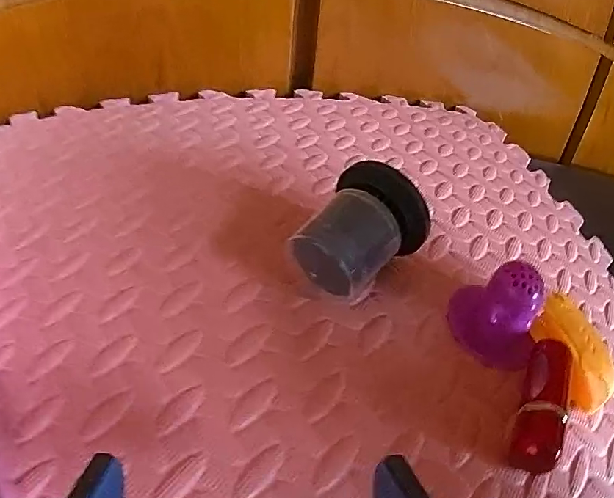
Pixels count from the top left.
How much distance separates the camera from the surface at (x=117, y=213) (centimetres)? The range from the camera to the surface at (x=117, y=213) is 26.0 centimetres.
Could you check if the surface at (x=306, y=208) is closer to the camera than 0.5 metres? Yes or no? Yes.
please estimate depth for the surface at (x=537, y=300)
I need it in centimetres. Relative to the camera, the surface at (x=537, y=300) sits at a depth of 20.3 centimetres.
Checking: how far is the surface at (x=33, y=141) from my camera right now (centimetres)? The surface at (x=33, y=141) is at a depth of 32.0 centimetres.
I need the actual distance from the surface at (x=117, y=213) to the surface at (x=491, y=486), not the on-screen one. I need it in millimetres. From the surface at (x=117, y=213) to the surface at (x=491, y=486) it is 252 millimetres.
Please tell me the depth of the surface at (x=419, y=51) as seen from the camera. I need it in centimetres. The z-distance from the camera to the surface at (x=419, y=51) is 42.4 centimetres.
